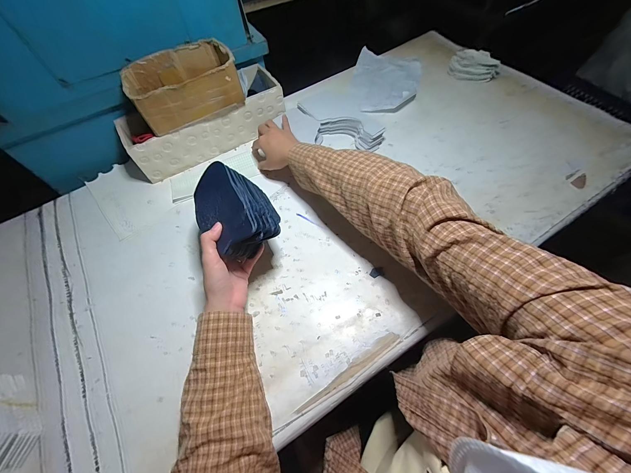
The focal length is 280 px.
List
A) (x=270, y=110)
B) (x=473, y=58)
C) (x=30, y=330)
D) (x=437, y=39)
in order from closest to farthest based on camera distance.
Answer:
(x=30, y=330) → (x=270, y=110) → (x=473, y=58) → (x=437, y=39)

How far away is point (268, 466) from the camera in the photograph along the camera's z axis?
309mm

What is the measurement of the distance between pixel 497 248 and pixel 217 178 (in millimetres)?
338

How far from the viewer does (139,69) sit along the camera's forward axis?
504 millimetres

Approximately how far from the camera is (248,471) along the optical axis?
0.291 meters

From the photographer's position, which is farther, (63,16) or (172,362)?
(63,16)

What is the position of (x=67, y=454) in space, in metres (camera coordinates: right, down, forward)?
(-0.305, 0.268, 0.340)

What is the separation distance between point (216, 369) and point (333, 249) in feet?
0.801

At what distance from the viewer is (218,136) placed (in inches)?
22.80

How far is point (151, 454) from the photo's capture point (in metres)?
0.334

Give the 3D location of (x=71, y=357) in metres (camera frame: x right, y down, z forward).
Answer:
(-0.351, 0.175, 0.400)

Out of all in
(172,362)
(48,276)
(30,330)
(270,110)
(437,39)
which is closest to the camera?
(172,362)

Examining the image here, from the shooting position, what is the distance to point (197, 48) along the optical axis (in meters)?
0.528

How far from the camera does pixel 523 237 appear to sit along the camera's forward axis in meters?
0.445

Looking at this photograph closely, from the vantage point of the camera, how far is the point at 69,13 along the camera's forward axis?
430mm

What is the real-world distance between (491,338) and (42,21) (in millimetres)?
712

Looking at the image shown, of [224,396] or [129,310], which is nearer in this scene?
[224,396]

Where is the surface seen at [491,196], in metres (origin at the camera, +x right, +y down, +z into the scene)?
(0.312, -0.070, 0.491)

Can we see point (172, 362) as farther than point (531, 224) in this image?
No

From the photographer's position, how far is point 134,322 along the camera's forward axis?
1.377 feet

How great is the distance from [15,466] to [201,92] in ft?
1.876

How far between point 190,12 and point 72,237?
18.43 inches

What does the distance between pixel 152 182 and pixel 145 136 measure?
9.7cm
